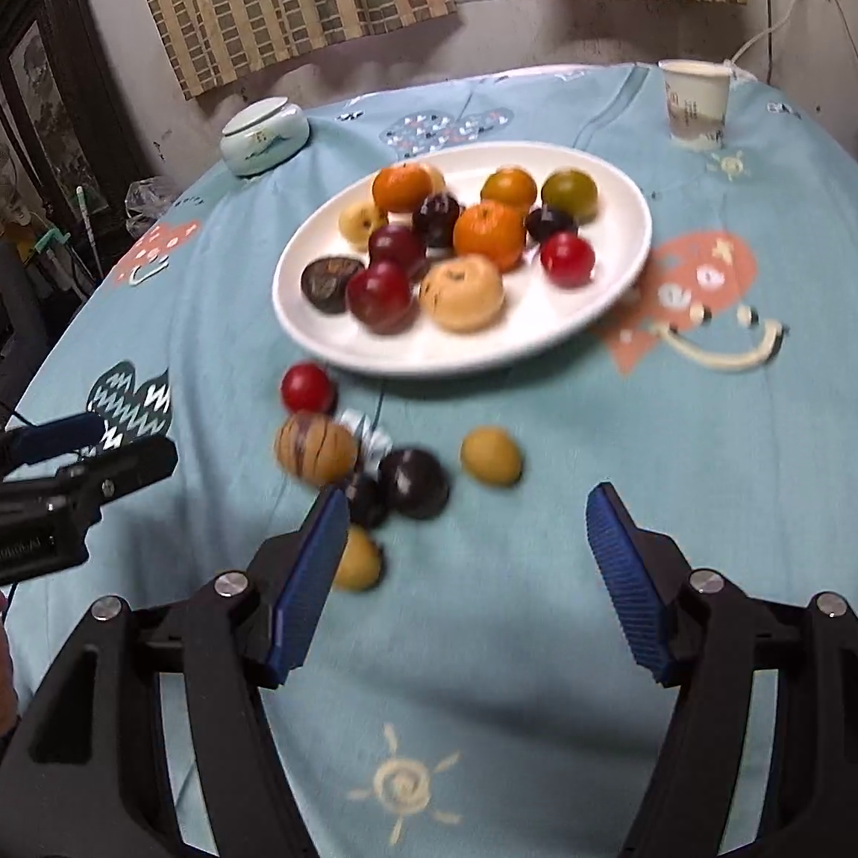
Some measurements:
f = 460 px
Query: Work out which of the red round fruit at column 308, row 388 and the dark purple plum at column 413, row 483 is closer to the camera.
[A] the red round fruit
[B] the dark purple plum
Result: [B] the dark purple plum
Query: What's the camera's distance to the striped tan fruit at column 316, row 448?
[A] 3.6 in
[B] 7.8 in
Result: [B] 7.8 in
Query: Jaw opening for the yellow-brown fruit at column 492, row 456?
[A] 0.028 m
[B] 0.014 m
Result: [A] 0.028 m
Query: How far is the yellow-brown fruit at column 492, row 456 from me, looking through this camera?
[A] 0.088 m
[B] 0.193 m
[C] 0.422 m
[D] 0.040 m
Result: [B] 0.193 m
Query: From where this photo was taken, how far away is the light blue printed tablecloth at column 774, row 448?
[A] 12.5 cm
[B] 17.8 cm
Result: [B] 17.8 cm
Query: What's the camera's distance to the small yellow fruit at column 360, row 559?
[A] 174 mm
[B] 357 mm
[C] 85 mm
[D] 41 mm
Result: [A] 174 mm
